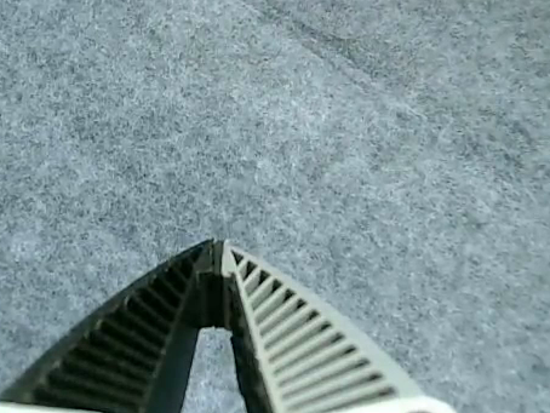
estimated depth of the point at x=215, y=231 (millimeters):
164
depth at the point at x=469, y=408 (millimeters):
166
the point at x=368, y=97 depth estimate (millimeters):
178
the point at x=374, y=148–the point at x=368, y=97 distance (millimeters):
17
depth reading for the point at x=342, y=92 (millimeters):
177
the point at x=374, y=148 camera distance (millimeters):
179
